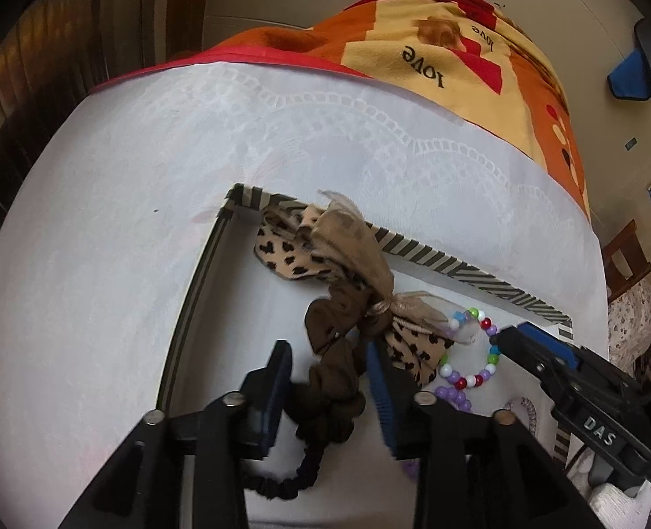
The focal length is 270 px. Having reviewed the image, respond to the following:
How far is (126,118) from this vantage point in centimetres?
14.6

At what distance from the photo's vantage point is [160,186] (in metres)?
0.152

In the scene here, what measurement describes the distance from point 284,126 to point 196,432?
0.587ft

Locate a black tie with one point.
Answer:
(287, 482)

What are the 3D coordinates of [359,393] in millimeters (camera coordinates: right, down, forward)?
(16, 61, 117)

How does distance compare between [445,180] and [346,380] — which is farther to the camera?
[445,180]

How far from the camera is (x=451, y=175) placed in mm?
194

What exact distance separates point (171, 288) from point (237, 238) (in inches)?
1.94

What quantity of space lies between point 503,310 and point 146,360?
272 millimetres

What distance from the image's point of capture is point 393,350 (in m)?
0.151

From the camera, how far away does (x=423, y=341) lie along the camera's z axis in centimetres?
14.5

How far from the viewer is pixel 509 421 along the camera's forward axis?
5.8 centimetres

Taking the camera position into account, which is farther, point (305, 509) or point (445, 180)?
point (445, 180)

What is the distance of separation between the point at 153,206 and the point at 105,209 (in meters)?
0.039

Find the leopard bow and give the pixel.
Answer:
[287, 256]

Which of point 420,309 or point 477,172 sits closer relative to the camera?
point 420,309

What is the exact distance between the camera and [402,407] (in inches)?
2.95

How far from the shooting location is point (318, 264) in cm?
14.2

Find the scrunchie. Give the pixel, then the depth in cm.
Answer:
[335, 379], 11.0 cm

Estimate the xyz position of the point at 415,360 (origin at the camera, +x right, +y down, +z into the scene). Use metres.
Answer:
(0.054, 0.057, 0.148)
